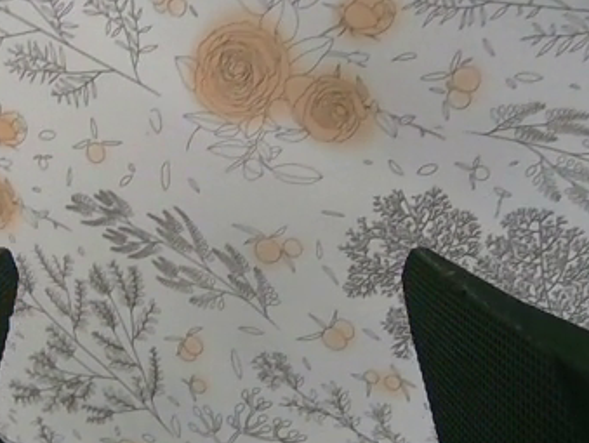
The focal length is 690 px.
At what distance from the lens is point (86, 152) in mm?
302

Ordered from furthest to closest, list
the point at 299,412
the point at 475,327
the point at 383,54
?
the point at 299,412 → the point at 383,54 → the point at 475,327

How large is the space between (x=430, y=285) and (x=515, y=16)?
0.16 metres

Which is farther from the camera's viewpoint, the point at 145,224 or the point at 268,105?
the point at 145,224

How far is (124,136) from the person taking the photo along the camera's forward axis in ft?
0.97

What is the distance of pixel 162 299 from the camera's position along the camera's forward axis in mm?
315

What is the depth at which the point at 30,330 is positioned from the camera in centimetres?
33.3

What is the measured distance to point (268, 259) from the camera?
300 millimetres

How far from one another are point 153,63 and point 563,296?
0.19 m

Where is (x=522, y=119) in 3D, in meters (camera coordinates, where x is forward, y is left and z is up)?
(0.266, -0.085, 0.039)

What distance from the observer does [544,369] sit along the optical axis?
0.09 meters

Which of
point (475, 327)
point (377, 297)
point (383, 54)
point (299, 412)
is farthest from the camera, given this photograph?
point (299, 412)

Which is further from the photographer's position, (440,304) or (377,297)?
(377,297)

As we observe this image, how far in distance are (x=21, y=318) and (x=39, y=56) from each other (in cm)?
13.1

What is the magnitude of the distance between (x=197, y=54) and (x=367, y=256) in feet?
0.36

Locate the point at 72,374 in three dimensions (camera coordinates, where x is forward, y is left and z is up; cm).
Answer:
(33.5, 11.1, -7.6)

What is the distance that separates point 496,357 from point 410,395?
0.20 m

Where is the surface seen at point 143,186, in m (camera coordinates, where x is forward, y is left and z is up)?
(0.302, 0.068, 0.016)

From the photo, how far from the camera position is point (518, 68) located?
0.26m

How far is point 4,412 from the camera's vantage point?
0.35 meters

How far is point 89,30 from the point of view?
0.942 ft

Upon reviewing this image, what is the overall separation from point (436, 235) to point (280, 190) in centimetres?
6.6

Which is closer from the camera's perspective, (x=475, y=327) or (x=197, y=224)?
(x=475, y=327)
